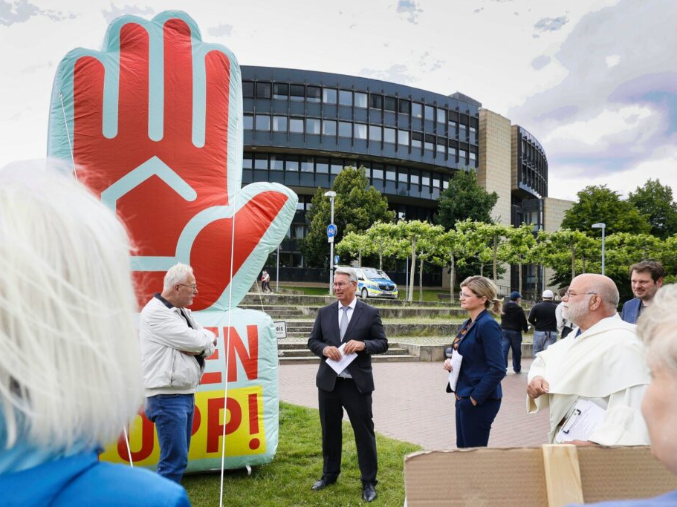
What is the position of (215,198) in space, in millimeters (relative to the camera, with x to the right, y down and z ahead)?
(-1188, -534, 5253)

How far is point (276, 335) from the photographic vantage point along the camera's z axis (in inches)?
218

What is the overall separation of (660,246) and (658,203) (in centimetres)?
2286

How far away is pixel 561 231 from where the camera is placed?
32826 millimetres

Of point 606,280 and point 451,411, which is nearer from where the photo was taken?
point 606,280

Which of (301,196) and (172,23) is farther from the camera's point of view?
(301,196)

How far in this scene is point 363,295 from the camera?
85.9 feet

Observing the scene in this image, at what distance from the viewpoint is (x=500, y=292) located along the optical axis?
149 ft

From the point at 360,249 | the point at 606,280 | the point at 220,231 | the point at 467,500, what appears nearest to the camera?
the point at 467,500

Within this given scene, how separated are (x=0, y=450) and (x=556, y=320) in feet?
38.5

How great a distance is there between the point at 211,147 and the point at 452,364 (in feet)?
10.1

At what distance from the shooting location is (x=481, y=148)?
52.6 meters

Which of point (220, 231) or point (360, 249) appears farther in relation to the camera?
point (360, 249)

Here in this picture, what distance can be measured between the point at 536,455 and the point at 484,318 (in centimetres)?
305

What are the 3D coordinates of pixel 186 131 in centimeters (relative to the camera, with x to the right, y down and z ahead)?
(-146, -118, 523)

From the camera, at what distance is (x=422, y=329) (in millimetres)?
17557

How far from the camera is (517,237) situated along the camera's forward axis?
32.3 metres

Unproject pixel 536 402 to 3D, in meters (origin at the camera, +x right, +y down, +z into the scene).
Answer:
(1.09, 0.83, 2.94)

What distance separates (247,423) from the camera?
5.03 m

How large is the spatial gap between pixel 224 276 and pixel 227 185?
93cm

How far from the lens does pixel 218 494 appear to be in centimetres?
464

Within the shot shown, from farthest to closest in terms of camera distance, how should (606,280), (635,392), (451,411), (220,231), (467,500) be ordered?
(451,411), (220,231), (606,280), (635,392), (467,500)

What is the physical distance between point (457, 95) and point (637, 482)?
6174 cm
